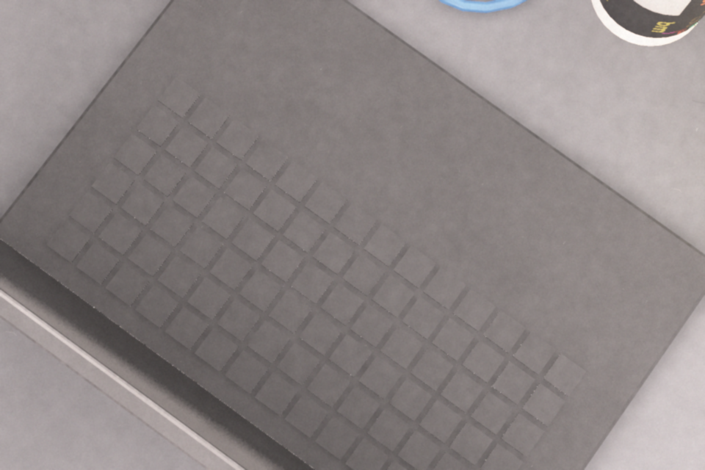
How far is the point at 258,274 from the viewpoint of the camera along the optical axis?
83.8cm

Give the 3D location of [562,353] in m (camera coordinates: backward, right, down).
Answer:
(-0.839, 0.108, 0.061)

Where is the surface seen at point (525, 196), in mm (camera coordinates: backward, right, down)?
(-852, 91, -20)

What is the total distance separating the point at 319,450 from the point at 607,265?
0.178 m

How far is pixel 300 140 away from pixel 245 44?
5.9cm

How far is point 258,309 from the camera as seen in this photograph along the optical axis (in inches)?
32.93

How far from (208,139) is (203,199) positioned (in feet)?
0.105

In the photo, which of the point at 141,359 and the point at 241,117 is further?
the point at 241,117

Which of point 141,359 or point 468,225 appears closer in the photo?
point 141,359

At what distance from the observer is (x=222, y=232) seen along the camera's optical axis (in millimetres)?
841

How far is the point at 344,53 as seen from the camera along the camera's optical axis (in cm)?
86.0

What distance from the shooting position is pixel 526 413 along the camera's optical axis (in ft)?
2.734

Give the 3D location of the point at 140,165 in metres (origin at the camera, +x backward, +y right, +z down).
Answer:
(-0.845, -0.110, -0.036)

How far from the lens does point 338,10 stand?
86.4cm

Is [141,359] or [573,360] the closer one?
[141,359]

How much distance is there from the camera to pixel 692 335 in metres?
0.855

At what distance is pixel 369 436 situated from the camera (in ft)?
2.717

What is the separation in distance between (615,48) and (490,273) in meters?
0.144

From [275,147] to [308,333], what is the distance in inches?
3.92

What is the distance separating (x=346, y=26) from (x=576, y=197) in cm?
15.1

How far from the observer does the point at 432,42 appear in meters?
0.875
